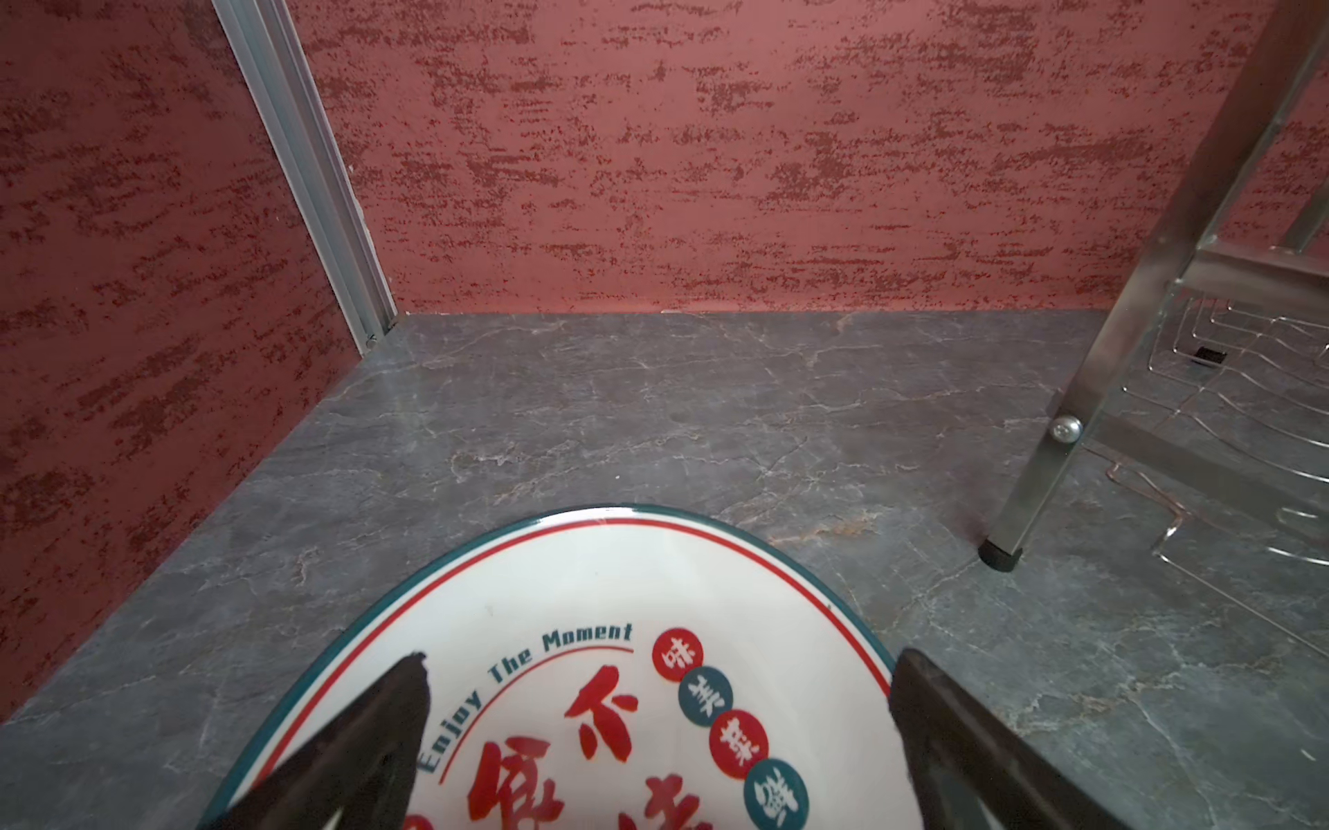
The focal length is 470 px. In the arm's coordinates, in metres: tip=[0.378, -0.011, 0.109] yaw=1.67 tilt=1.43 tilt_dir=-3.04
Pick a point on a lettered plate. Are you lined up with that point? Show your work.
Lettered plate: at (662, 684)
Where the gripper would land if lowered vertically: (664, 811)
Gap right in the picture: about 0.000 m
Gap up in the picture: about 0.033 m
Picture right, in the arm's axes = (cos(yaw), sin(yaw)) = (cos(1.67), sin(1.67)) = (-0.099, 0.995)
Picture up, in the arm's axes = (-sin(yaw), cos(yaw)) = (-0.995, -0.099)
Move = gap right * picture right + gap up * picture up = 0.000 * (-0.099, 0.995) + 0.033 * (-0.995, -0.099) = (-0.033, -0.003) m
Target = tip + move = (0.378, -0.011) + (-0.033, -0.003) = (0.345, -0.014) m
Length of the move = sqrt((-0.033)^2 + (-0.003)^2) = 0.033 m
Lined up (within 0.02 m)? 0.033 >= 0.02, so no
